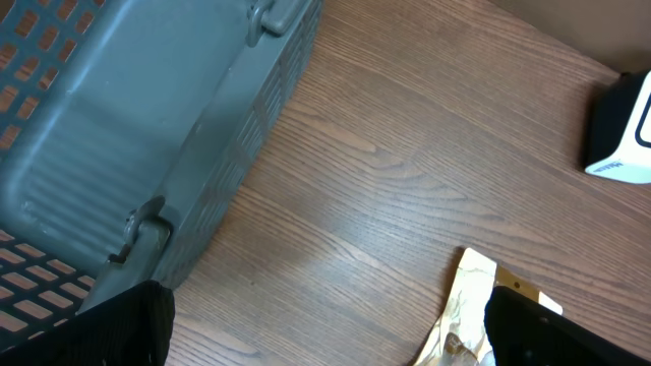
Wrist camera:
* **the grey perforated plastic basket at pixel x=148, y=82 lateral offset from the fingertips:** Left 8.6 in
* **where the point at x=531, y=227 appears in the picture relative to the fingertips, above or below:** Above
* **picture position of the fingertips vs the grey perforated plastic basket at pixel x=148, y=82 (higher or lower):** Lower
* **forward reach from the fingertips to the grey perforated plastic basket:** 13.5 in
